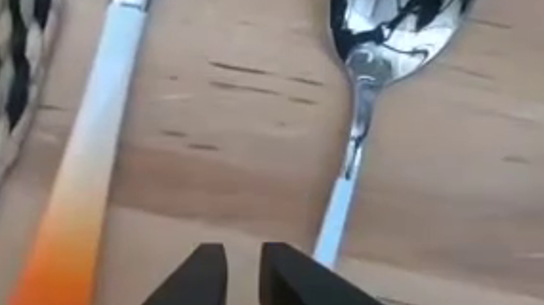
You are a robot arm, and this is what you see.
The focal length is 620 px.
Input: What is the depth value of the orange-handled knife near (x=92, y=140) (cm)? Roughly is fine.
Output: 14 cm
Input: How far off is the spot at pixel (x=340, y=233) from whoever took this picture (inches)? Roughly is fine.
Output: 6 in
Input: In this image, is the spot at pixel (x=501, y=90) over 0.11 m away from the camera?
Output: yes
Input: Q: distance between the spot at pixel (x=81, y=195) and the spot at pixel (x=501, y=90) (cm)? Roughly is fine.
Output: 11 cm
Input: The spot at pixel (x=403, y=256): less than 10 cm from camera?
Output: no
